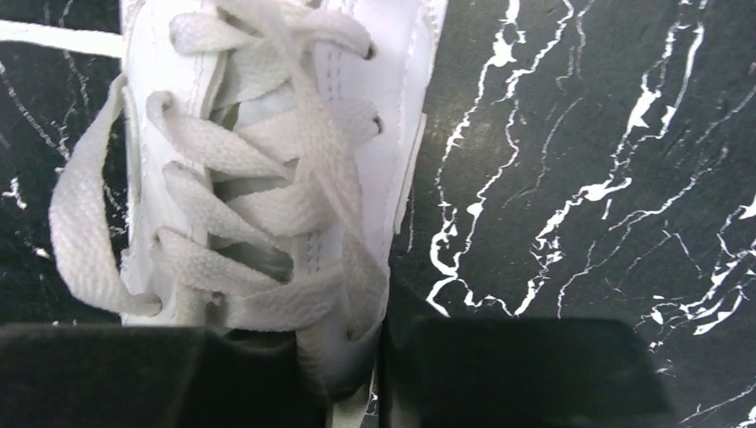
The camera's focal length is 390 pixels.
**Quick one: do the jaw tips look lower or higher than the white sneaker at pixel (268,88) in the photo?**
lower

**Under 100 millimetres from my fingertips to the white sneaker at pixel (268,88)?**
yes

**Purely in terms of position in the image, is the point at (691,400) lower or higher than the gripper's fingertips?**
lower

